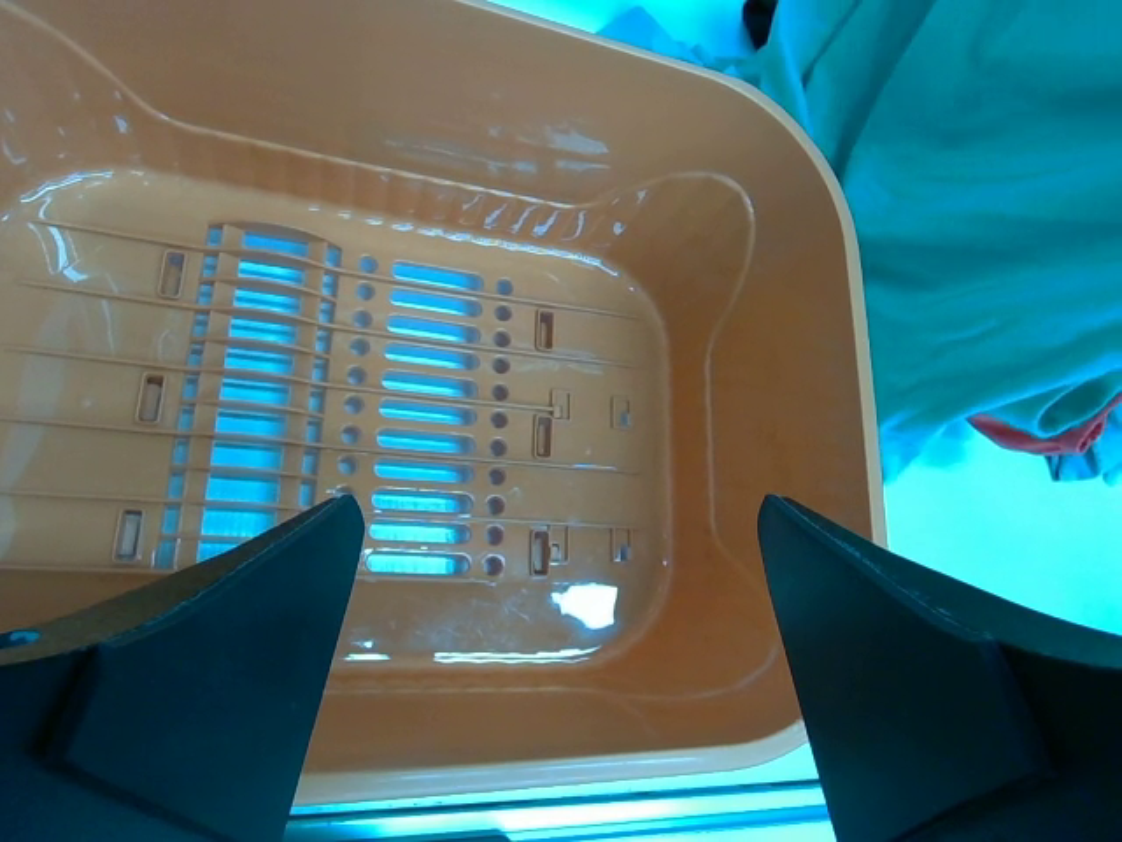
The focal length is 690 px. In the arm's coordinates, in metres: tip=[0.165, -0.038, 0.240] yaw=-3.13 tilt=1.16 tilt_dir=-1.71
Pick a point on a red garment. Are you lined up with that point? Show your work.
Red garment: pixel (1080, 437)
Where the gripper would land if it went straight down: (426, 565)
Gap right in the image ≈ 0.405 m
Gap up in the image ≈ 0.082 m
Image right, in the arm's axes = (cos(yaw), sin(yaw)) = (cos(-3.13), sin(-3.13)) = (-1.000, -0.012)
Image up, in the arm's axes = (-sin(yaw), cos(yaw)) = (0.012, -1.000)
Move = gap right · image right + gap up · image up = 0.405 · (-1.000, -0.012) + 0.082 · (0.012, -1.000) = (-0.404, -0.087) m
Goal = tip + move = (0.165, -0.038) + (-0.404, -0.087) = (-0.239, -0.125) m
Length of the move = √((-0.404)² + (-0.087)²) = 0.413 m
Lined up (within 0.02 m)? 0.413 ≥ 0.02, so no
